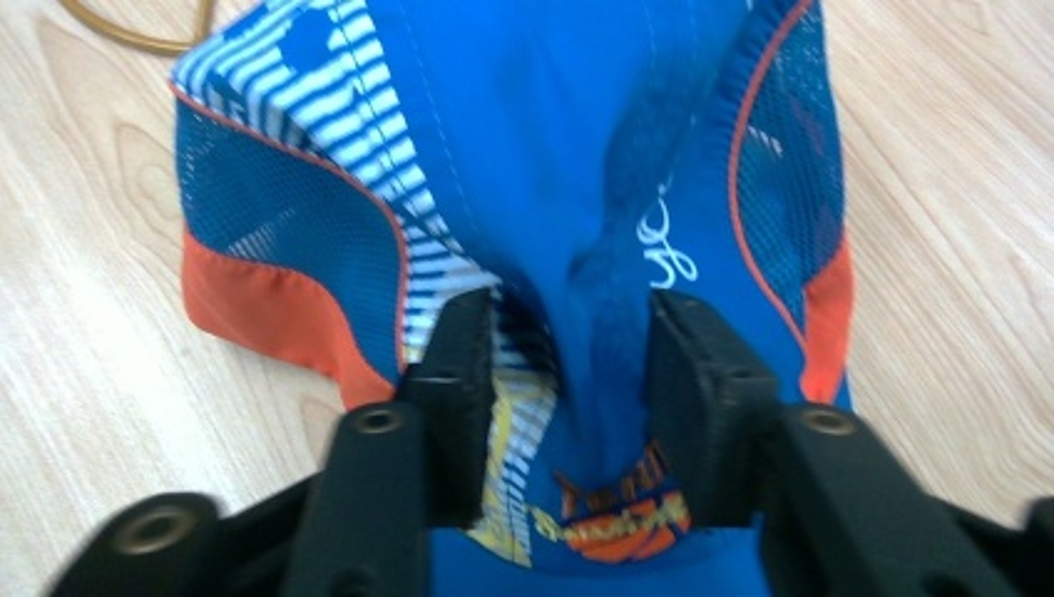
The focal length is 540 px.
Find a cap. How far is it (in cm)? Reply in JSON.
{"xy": [572, 155], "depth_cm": 8.2}
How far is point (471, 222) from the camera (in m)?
0.08
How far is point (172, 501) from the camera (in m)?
0.06
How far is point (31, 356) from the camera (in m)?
0.19
